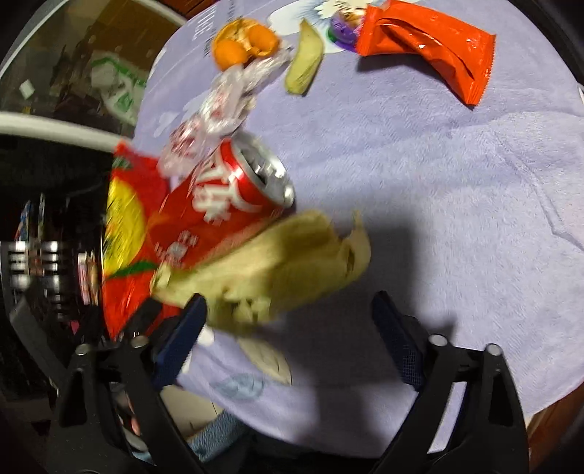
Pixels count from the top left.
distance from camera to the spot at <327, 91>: 5.3 inches
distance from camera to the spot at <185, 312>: 3.4 inches
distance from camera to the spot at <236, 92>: 5.7 inches
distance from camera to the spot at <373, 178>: 4.8 inches
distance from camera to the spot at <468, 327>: 3.6 inches
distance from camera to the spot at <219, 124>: 6.0 inches
